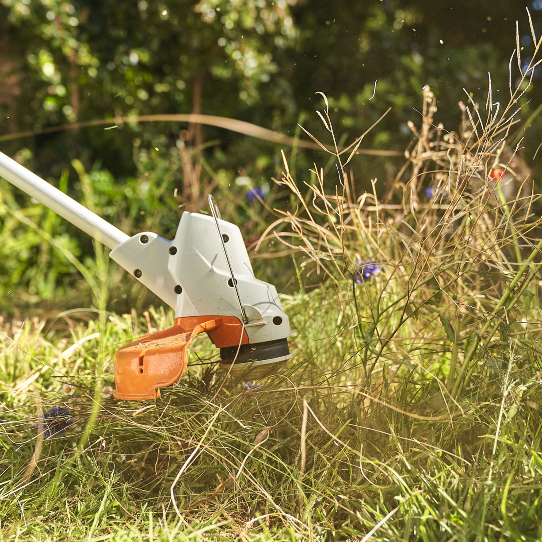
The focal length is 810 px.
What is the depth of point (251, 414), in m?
1.068
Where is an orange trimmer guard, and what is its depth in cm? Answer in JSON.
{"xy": [158, 358], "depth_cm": 95.6}
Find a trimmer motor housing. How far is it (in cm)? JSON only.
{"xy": [199, 304], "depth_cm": 99.5}
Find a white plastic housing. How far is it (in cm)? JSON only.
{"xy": [204, 275], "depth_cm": 99.5}
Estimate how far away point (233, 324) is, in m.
0.991
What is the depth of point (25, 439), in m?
1.104
